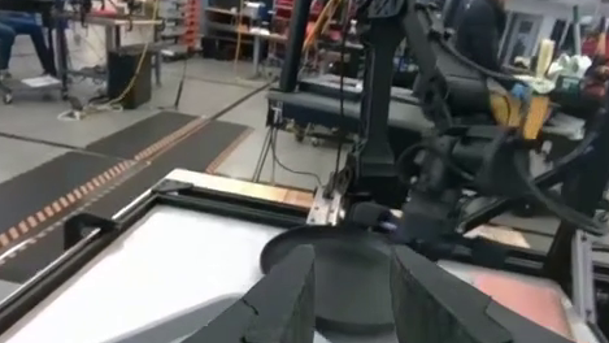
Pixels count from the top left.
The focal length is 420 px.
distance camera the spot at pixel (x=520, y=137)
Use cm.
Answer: Around 43.8 cm
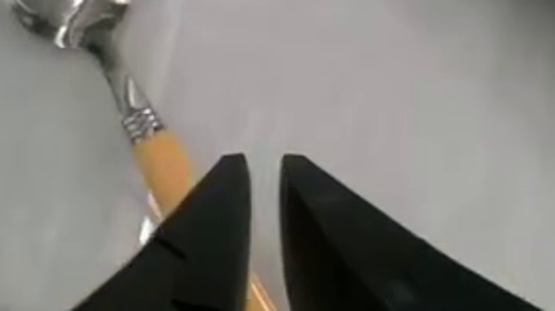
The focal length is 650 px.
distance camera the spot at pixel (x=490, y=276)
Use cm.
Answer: Around 20.4 cm
